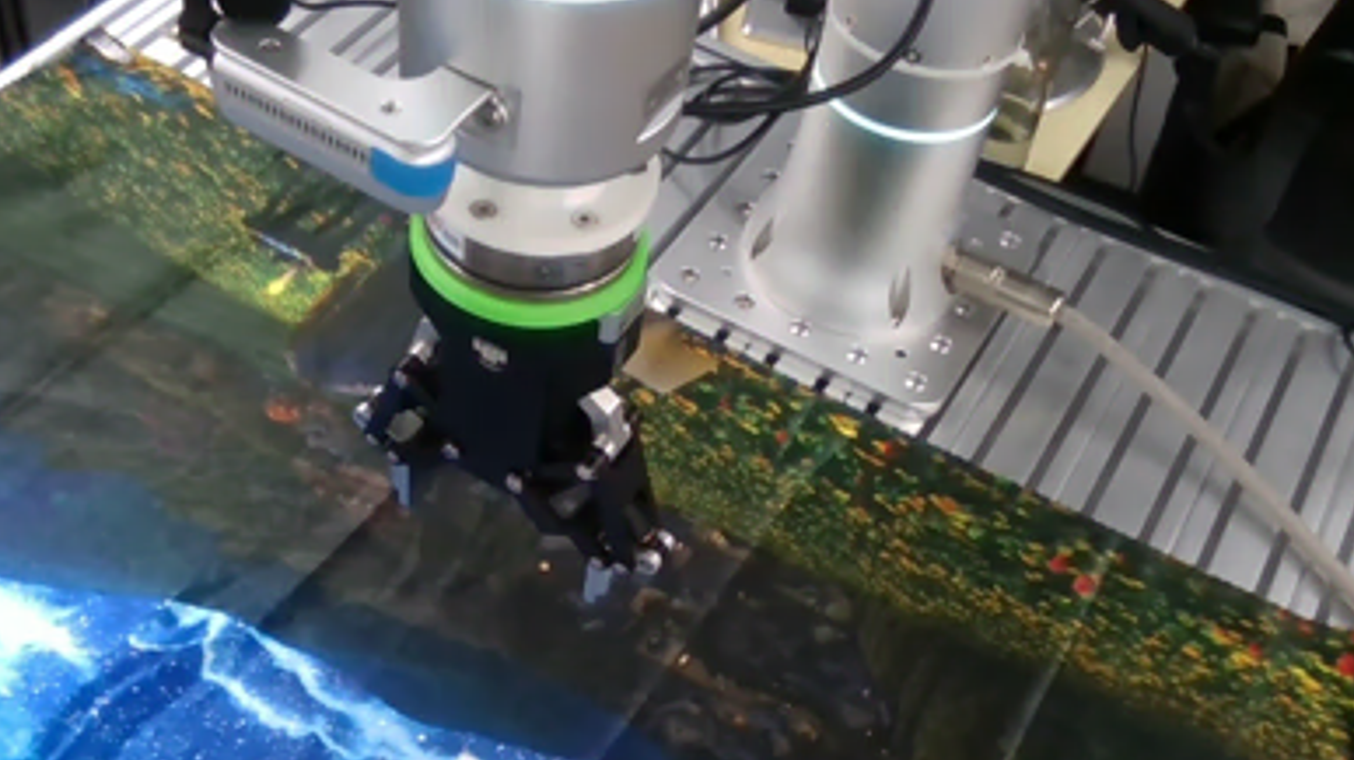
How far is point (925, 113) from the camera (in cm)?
100.0
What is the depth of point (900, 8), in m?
0.953
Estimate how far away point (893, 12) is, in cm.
95.7
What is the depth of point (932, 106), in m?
0.996
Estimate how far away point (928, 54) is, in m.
0.967
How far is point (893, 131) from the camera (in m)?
1.014
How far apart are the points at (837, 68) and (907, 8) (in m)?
0.073
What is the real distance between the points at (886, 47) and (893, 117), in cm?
4.7
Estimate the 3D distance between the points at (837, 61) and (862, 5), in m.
0.046
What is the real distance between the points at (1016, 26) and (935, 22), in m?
0.057
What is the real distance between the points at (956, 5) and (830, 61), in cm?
10.1
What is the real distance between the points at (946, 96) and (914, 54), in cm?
3.7
